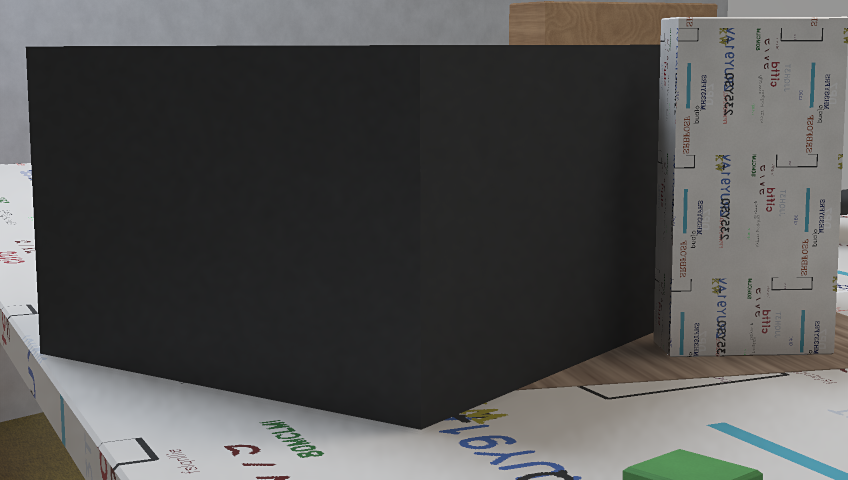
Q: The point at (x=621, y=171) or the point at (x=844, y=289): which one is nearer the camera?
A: The point at (x=621, y=171)
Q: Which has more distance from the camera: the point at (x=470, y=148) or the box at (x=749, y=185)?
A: The box at (x=749, y=185)
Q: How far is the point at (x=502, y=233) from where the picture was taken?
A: About 24.7in
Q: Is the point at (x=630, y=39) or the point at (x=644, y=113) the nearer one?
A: The point at (x=644, y=113)
